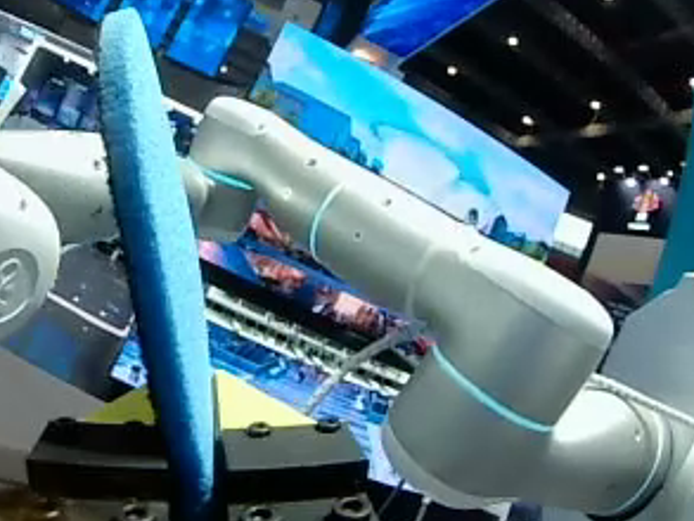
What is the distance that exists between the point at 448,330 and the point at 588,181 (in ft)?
25.495

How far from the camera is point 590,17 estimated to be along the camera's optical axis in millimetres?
4892

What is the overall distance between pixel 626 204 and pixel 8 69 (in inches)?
350.44

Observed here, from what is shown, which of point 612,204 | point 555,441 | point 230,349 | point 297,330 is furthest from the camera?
point 612,204

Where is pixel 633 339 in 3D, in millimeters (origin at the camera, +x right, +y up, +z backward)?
(372, -110, -562)

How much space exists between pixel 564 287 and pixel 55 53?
22.493 ft

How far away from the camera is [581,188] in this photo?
7.075 m

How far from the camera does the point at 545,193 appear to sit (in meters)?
2.739

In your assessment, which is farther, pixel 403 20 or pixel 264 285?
pixel 403 20

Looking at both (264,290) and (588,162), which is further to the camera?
(588,162)

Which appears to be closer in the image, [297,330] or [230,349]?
[230,349]

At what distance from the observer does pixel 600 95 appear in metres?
6.148

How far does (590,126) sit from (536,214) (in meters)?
5.098

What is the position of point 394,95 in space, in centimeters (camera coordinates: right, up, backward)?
(25.3, 78.8, -236.1)

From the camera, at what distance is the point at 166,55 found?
5861mm

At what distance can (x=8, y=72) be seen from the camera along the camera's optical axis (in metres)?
5.013

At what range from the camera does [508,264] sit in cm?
34.6

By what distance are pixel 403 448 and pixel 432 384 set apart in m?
0.050

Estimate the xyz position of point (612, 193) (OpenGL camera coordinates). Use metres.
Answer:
(4.120, 0.847, -6.861)

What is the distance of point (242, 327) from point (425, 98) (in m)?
1.443

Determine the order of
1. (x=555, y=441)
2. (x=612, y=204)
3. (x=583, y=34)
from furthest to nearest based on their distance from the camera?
1. (x=612, y=204)
2. (x=583, y=34)
3. (x=555, y=441)

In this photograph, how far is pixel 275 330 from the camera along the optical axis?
96.33 inches

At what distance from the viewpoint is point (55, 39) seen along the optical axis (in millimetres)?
5255
